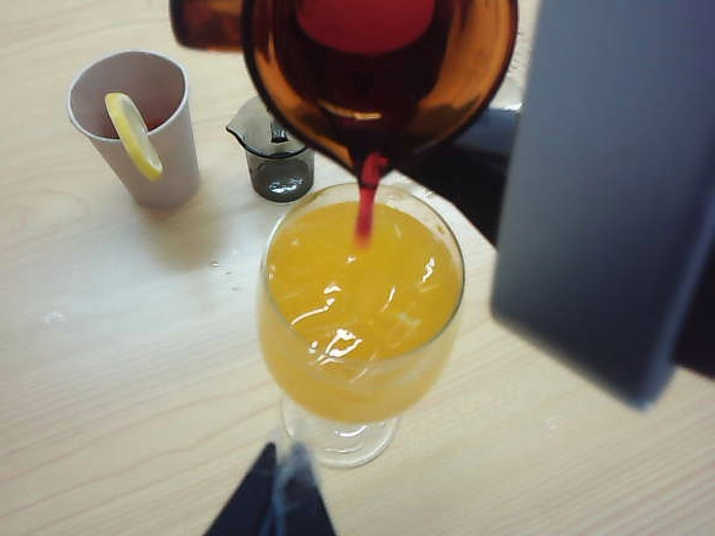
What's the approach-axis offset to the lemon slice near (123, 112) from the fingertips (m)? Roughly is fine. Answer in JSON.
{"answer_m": 0.23}
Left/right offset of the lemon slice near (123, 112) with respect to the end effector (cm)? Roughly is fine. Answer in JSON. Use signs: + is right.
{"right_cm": -11}
